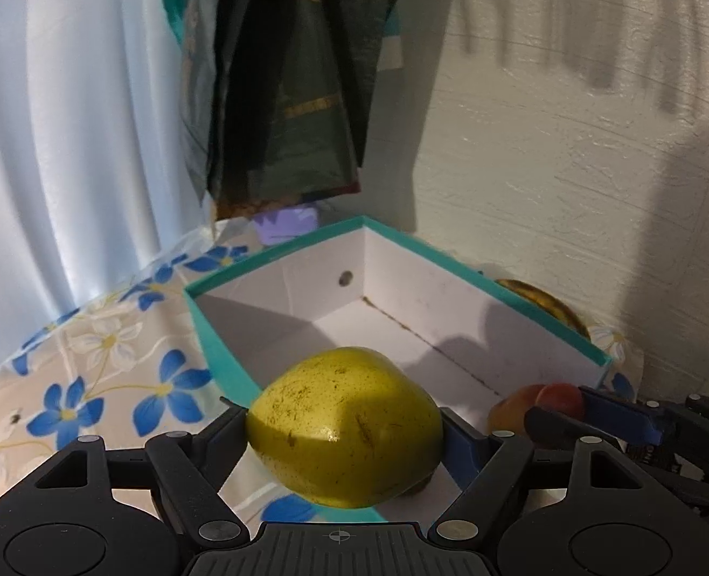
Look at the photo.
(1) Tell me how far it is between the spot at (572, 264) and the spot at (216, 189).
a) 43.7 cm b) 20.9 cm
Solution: a)
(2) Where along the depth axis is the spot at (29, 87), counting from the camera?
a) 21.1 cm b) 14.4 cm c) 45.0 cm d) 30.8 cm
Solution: d)
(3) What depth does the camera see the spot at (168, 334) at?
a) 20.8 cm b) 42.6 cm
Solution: b)
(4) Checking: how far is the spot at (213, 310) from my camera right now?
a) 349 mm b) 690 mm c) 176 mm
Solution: a)
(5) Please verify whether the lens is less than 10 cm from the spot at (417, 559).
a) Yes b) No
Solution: a)
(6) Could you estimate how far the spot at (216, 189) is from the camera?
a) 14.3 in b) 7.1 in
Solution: a)
